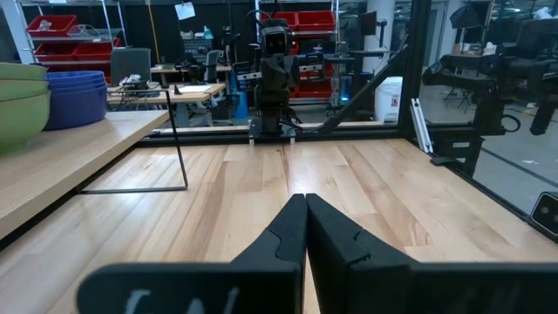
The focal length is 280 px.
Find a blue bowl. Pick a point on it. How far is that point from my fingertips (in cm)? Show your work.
Where the fingertips would meet: at (307, 209), depth ≈ 11.0 cm
Blue bowl: at (78, 108), depth ≈ 37.3 cm
Ahead = object depth - fingertip depth = 37.3 - 11.0 = 26.3 cm
Right of the fingertips ≈ -28.0 cm
Down from the fingertips ≈ -8.8 cm
Straight-line distance = √(ahead² + right² + down²) = √(26.3² + (-28.0)² + (-8.8)²) = 39.4 cm
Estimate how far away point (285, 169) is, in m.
0.60
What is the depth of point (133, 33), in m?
3.52
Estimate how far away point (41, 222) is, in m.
0.43
